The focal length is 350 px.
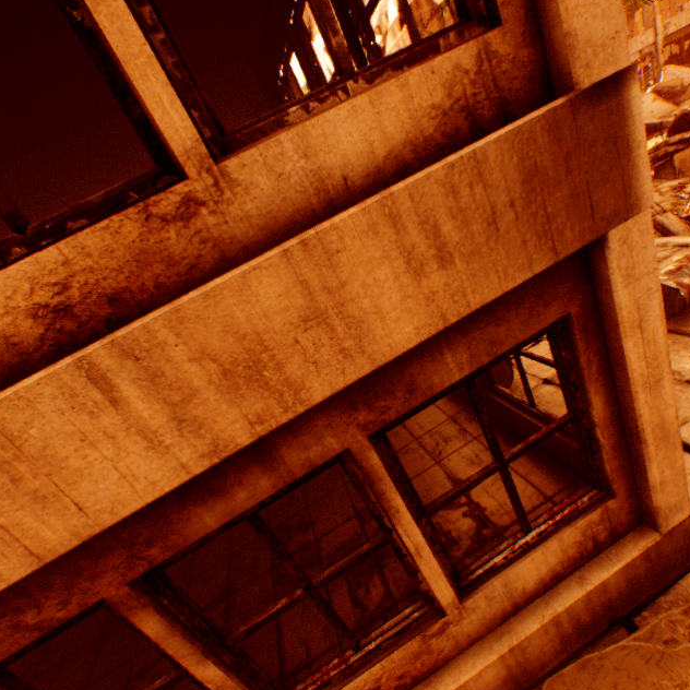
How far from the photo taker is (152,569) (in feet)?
5.89

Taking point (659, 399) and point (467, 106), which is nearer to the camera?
point (467, 106)

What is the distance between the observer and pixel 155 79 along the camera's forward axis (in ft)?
4.09

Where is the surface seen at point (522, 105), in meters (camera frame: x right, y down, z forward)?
(0.83, -1.12, 1.63)

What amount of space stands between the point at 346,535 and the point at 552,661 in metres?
2.00

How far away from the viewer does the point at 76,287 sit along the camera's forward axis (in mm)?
1348

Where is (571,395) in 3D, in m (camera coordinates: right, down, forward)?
(1.48, 0.33, 2.29)

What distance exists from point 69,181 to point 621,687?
32.0ft

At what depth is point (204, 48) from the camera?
15.8ft

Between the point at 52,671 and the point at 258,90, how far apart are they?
325 inches

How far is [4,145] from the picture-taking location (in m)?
4.67

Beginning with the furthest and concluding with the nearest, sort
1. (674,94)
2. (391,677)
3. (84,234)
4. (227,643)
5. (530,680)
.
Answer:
(674,94) → (530,680) → (391,677) → (227,643) → (84,234)

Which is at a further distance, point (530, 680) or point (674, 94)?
point (674, 94)

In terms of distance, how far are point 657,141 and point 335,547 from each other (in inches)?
775

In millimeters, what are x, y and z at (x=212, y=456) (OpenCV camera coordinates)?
(-579, 488, 1528)

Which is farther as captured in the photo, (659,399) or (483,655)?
(483,655)

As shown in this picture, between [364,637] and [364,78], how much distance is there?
130 inches

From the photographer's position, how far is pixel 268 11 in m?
4.13

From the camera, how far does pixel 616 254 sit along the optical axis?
184cm

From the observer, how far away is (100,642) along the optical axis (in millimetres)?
4141

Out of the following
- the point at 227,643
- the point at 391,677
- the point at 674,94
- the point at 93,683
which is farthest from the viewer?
the point at 674,94

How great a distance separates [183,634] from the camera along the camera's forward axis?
1.89m

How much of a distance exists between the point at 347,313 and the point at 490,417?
141 inches
